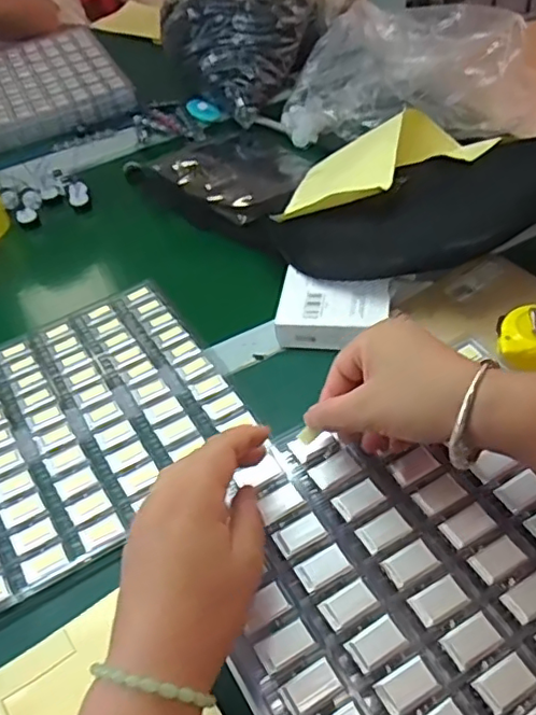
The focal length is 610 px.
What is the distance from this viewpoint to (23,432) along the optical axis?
51.4 centimetres

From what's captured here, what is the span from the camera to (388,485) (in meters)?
0.374

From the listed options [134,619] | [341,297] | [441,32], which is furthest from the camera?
[441,32]

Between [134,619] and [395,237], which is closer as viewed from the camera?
[134,619]

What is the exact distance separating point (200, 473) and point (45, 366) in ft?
0.995

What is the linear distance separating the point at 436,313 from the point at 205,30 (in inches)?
19.86

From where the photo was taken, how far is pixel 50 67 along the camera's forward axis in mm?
950

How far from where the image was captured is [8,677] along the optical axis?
0.379m

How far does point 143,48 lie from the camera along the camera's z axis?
109.0 centimetres

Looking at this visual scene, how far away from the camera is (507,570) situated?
12.82 inches

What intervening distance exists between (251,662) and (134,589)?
82 mm

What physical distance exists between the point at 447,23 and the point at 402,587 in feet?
1.873

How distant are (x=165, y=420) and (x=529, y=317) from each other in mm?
310

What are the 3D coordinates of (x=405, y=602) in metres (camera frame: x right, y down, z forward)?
(0.077, 0.138, 0.322)

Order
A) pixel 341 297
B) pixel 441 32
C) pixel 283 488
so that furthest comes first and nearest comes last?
pixel 441 32, pixel 341 297, pixel 283 488

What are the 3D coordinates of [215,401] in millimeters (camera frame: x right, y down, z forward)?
(-42, 39, 511)

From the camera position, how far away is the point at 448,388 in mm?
316

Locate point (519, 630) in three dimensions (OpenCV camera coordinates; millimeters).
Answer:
(135, 146, 303)

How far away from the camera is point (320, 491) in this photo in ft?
1.245

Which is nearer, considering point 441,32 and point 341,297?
point 341,297

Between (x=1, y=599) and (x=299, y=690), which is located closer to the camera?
(x=299, y=690)

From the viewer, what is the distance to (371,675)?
0.977 feet

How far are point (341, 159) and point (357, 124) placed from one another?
0.174 m
